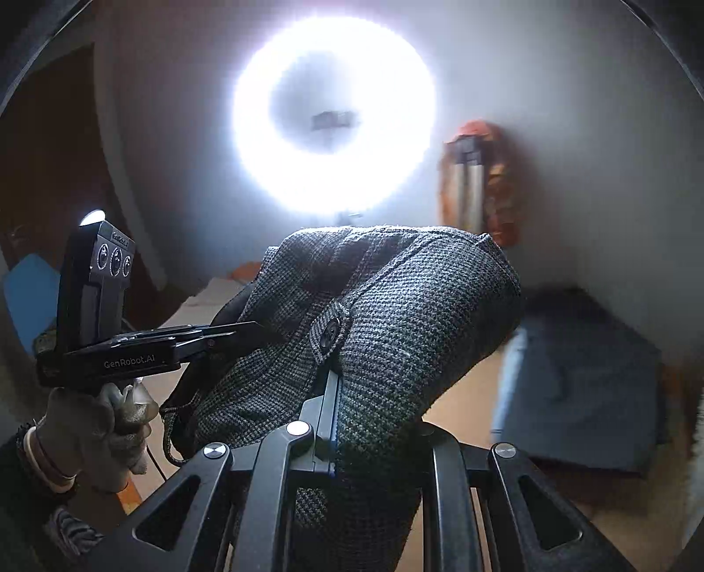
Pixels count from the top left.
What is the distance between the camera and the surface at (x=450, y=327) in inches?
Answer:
3.8 inches
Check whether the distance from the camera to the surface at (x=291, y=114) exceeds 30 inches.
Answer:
no
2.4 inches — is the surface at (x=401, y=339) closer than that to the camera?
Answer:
no
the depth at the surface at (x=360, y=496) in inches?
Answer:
3.2 inches
